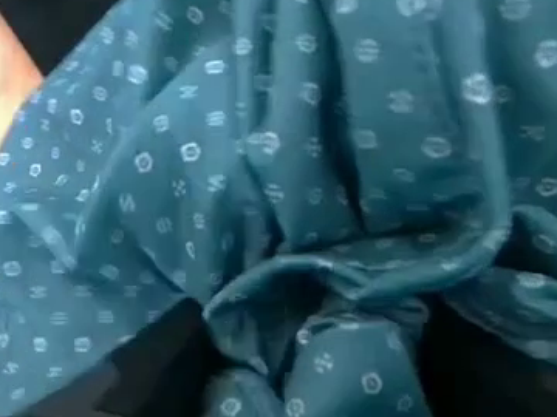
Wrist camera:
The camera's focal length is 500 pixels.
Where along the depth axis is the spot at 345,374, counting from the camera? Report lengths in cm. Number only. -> 7.6
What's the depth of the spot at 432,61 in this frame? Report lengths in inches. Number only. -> 3.3
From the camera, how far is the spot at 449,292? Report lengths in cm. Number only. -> 8.9
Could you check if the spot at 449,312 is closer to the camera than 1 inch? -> No
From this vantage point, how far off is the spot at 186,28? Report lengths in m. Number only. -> 0.104
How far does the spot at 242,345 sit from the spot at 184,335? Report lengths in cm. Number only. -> 1.3
